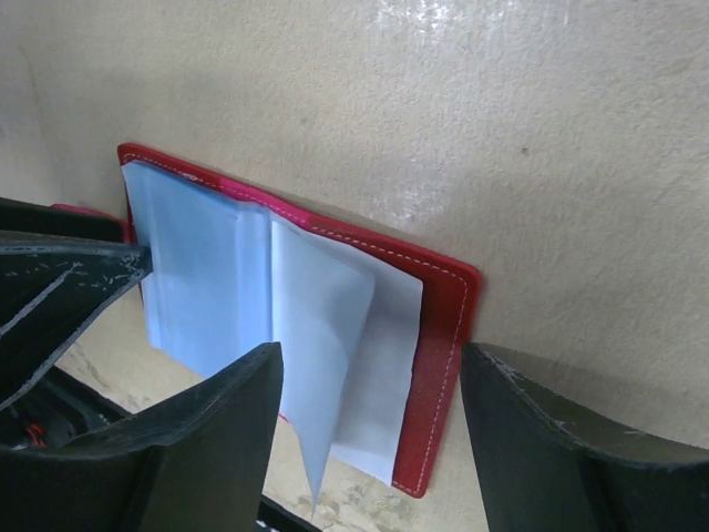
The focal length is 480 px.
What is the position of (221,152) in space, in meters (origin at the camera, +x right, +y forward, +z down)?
(-0.048, 0.176, -0.041)

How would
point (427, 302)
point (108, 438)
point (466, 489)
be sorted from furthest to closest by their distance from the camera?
point (466, 489), point (427, 302), point (108, 438)

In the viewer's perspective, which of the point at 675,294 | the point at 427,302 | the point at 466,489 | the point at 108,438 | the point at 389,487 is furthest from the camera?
the point at 389,487

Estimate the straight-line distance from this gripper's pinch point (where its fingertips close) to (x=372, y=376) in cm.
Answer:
2.7

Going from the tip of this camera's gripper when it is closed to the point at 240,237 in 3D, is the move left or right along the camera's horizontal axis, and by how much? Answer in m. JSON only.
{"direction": "left", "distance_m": 0.046}

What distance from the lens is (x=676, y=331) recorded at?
0.371 feet

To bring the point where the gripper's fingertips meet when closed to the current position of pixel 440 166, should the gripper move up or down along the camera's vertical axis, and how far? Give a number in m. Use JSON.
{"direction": "up", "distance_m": 0.055}

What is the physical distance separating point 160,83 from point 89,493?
0.536ft

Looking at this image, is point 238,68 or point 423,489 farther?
point 423,489

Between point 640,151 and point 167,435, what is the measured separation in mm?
109

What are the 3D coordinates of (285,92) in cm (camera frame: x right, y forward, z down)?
(-2.1, 15.0, -5.3)

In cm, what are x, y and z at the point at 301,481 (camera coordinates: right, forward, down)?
(-2.6, 23.5, 10.6)

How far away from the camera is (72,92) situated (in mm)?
211

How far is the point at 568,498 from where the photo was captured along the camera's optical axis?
64mm

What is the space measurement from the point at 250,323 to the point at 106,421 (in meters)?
0.213

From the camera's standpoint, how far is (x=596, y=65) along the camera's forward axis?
0.102 m

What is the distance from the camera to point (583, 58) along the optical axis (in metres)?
0.103

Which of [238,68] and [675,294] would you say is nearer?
[675,294]

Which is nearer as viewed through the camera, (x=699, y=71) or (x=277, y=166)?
(x=699, y=71)

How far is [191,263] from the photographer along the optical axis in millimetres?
198

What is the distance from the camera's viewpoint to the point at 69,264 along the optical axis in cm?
18.5

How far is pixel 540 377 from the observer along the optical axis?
0.139 meters

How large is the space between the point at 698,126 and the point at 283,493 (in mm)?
240

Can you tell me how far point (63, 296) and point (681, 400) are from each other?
0.683 feet

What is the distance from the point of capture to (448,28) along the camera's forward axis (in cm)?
11.6

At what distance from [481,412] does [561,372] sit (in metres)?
0.035

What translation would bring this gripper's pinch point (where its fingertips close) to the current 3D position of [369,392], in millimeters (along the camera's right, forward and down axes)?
(1, 29, 18)
